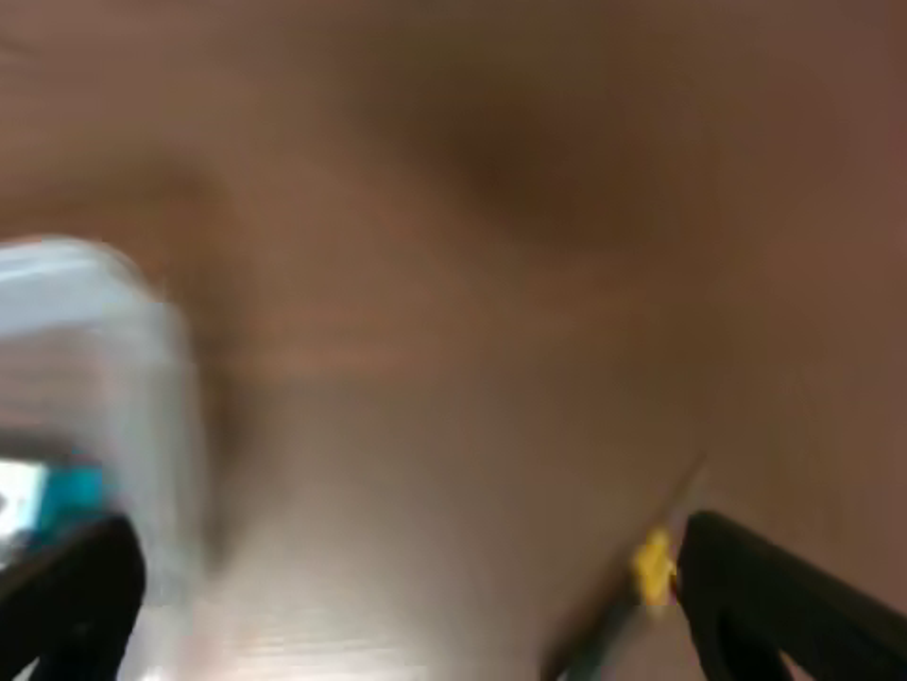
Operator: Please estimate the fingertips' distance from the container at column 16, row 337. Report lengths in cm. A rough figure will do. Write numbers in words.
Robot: Thirty-three centimetres.
